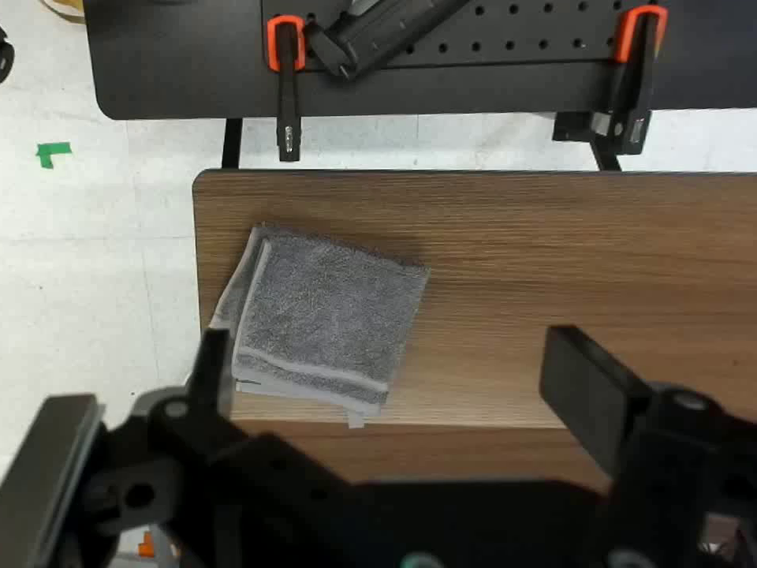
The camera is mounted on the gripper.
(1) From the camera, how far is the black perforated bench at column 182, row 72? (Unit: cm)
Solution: About 48.2 cm.
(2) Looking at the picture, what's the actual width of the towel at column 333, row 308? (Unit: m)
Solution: 0.188 m
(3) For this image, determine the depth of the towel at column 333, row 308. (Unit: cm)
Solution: Around 55.1 cm.
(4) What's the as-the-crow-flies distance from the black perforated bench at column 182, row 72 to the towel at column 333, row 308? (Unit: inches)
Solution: About 9.8 in, straight-line.
